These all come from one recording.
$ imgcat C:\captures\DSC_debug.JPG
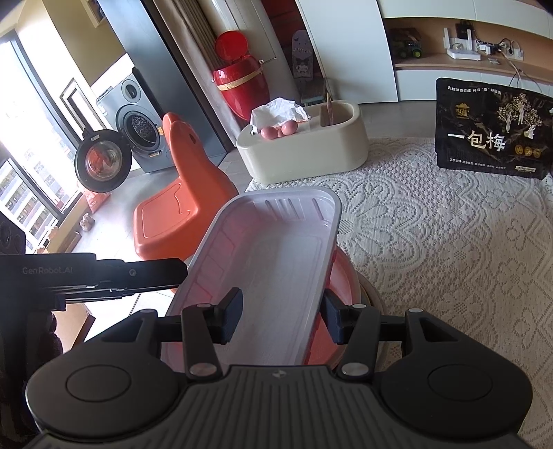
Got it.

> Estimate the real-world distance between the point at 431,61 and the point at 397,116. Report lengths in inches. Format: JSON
{"result_in": 19.3}
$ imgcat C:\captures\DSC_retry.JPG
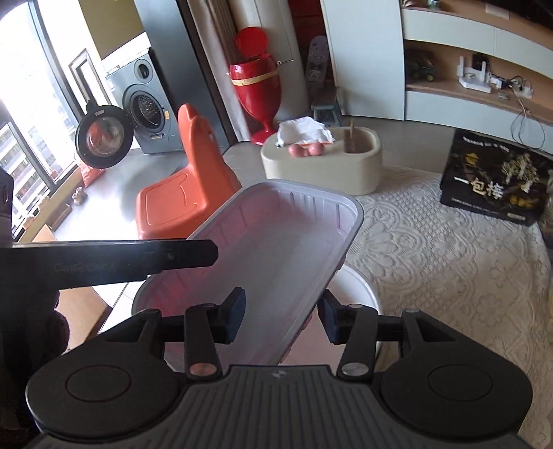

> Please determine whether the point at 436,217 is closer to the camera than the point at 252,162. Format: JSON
{"result": true}
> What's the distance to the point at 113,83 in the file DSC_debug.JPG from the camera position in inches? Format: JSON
{"result_in": 51.9}
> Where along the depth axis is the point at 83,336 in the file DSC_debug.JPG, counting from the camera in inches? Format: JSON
{"result_in": 11.4}
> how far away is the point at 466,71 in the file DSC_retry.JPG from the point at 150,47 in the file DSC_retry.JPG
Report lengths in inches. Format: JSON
{"result_in": 83.1}
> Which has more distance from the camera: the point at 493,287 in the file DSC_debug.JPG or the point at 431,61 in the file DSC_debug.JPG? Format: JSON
{"result": "point at 431,61 in the file DSC_debug.JPG"}
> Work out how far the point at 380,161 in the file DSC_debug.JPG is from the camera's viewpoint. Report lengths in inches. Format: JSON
{"result_in": 17.9}
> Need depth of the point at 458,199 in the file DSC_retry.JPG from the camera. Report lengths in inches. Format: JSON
{"result_in": 16.6}
